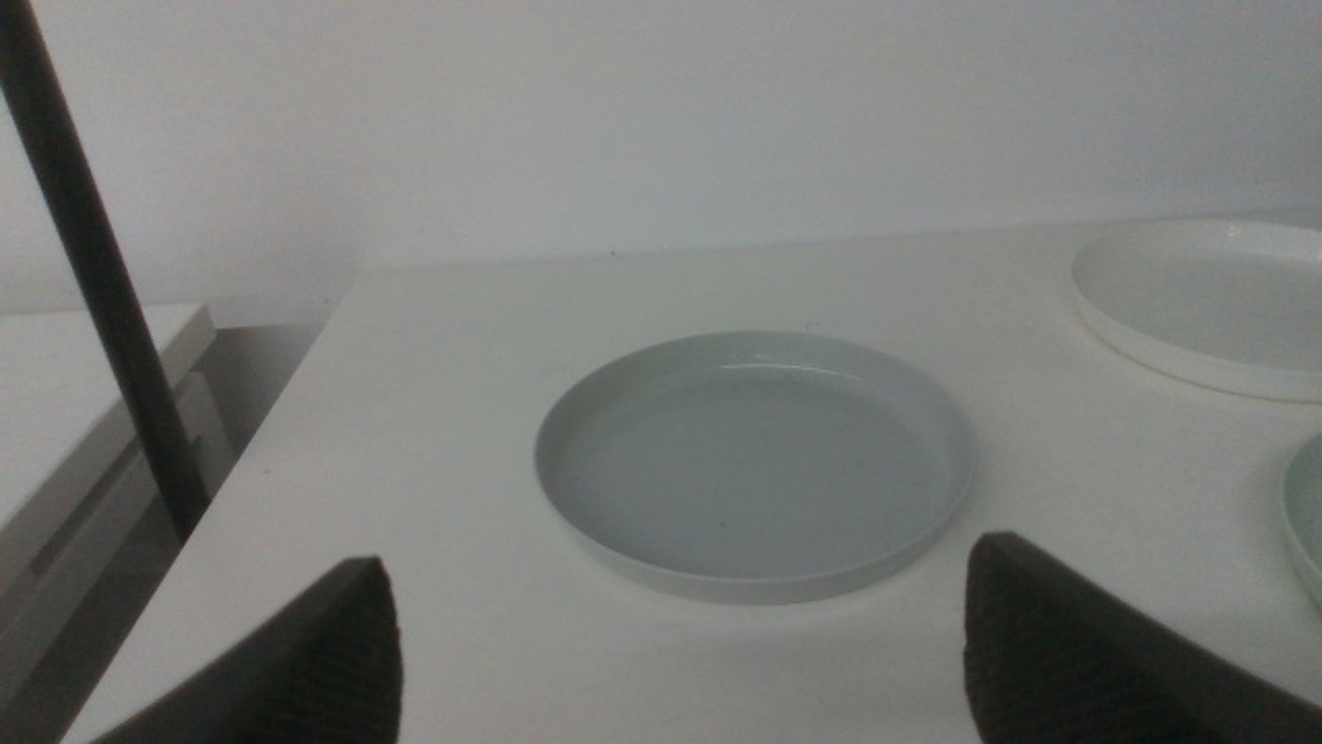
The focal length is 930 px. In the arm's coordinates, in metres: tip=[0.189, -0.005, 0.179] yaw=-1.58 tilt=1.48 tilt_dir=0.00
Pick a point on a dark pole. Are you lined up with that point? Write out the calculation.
Dark pole: pixel (96, 269)
Going straight down, the gripper lands: below the picture
Offset right in the picture ≈ -0.246 m
Offset up in the picture ≈ 0.286 m
Picture right, in the arm's axes = (cos(yaw), sin(yaw)) = (cos(-1.58), sin(-1.58)) = (-0.009, -1.000)
Picture up, in the arm's axes = (-sin(yaw), cos(yaw)) = (1.000, -0.009)
Move = offset right × picture right + offset up × picture up = -0.246 × (-0.009, -1.000) + 0.286 × (1.000, -0.009) = (0.288, 0.243) m
Target = tip + move = (0.189, -0.005) + (0.288, 0.243) = (0.477, 0.238) m
Length of the move = √(0.288² + 0.243²) = 0.377 m
Lined up (within 0.02 m)? 0.377 ≥ 0.02, so no
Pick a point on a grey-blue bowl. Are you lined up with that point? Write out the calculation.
Grey-blue bowl: pixel (754, 459)
Going straight down, the gripper lands: below the picture
Offset right in the picture ≈ 0.028 m
Offset up in the picture ≈ 0.256 m
Picture right, in the arm's axes = (cos(yaw), sin(yaw)) = (cos(-1.58), sin(-1.58)) = (-0.009, -1.000)
Picture up, in the arm's axes = (-sin(yaw), cos(yaw)) = (1.000, -0.009)
Move = offset right × picture right + offset up × picture up = 0.028 × (-0.009, -1.000) + 0.256 × (1.000, -0.009) = (0.256, -0.030) m
Target = tip + move = (0.189, -0.005) + (0.256, -0.030) = (0.445, -0.035) m
Length of the move = √(0.256² + (-0.030)²) = 0.258 m
Lined up (within 0.02 m)? 0.258 ≥ 0.02, so no
